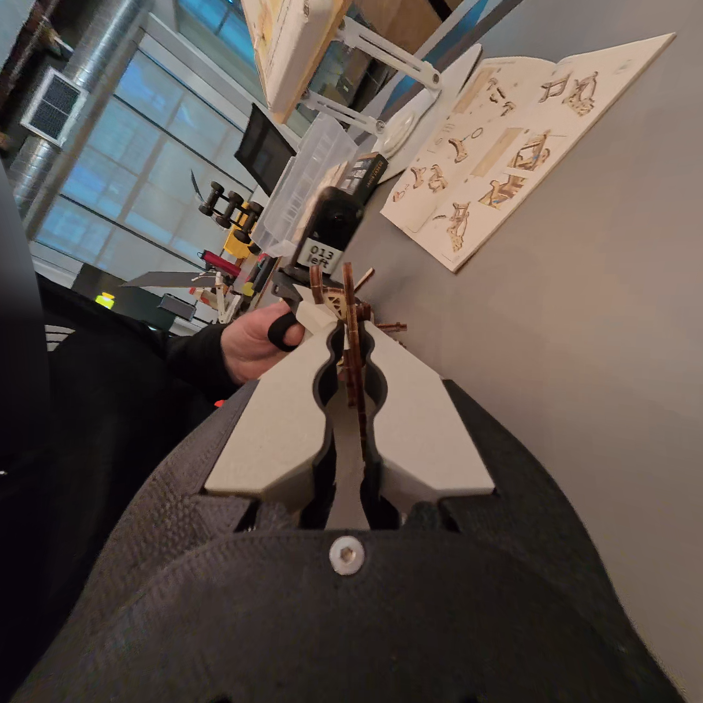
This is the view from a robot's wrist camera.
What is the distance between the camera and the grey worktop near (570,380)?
5.2 inches
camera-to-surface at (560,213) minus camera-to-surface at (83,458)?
-2.3 inches
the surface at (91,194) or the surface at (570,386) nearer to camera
the surface at (570,386)
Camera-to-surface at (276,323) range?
9.6 inches
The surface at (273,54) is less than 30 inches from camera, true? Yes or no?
yes
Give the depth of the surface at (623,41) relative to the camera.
7.5 inches
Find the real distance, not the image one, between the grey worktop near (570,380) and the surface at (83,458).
13.1 inches
